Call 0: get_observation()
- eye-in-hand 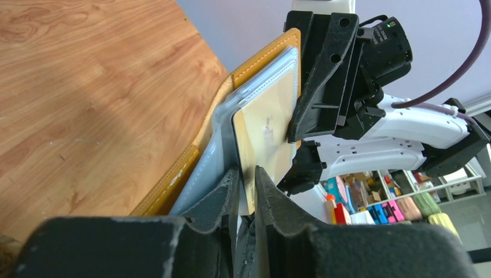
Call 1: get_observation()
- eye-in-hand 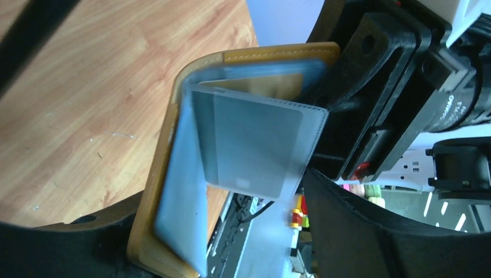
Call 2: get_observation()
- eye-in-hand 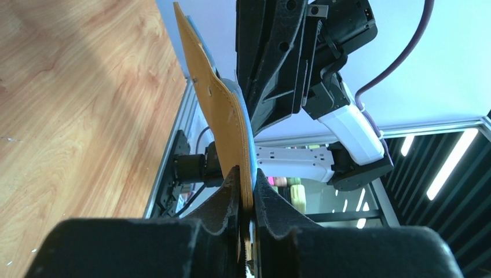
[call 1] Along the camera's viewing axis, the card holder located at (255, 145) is 0.116 metres out.
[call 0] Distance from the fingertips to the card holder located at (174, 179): 0.056 metres.
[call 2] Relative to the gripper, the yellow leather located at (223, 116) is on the left.
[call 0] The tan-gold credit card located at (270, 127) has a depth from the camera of 0.149 metres.
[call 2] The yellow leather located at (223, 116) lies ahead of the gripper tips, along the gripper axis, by 0.018 metres.
